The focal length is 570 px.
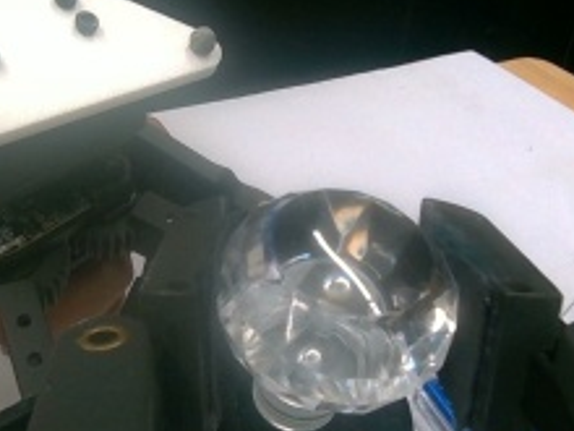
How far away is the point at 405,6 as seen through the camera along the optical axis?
133.6cm

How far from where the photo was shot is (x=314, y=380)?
0.075 meters

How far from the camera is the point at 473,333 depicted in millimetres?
79

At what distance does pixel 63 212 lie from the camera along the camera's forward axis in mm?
145

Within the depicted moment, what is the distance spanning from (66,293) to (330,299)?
11.6cm

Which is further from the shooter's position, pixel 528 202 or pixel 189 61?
pixel 528 202

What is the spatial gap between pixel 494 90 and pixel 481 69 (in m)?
0.042

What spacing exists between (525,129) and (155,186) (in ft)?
1.301

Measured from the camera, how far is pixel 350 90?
521 mm

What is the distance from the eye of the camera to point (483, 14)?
1476 mm

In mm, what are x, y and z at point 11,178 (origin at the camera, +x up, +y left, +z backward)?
(9, 67, -137)

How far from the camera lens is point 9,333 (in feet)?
0.426

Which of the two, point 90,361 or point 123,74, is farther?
point 123,74

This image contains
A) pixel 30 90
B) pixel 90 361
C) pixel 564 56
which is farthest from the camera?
pixel 564 56

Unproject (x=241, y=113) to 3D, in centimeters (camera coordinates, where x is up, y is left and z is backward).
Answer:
(8.6, 3.9, -48.1)

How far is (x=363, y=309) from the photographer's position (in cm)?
7.7

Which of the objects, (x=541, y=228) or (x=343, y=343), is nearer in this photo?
(x=343, y=343)

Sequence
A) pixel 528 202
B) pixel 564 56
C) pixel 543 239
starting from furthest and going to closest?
pixel 564 56 → pixel 528 202 → pixel 543 239

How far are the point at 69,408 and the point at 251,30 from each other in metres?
1.180

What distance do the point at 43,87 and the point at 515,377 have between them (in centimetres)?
9.2

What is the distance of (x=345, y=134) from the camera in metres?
0.461

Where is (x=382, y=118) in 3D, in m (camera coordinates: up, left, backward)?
(0.081, -0.080, -0.483)

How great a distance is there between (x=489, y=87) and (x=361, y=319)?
0.512 metres
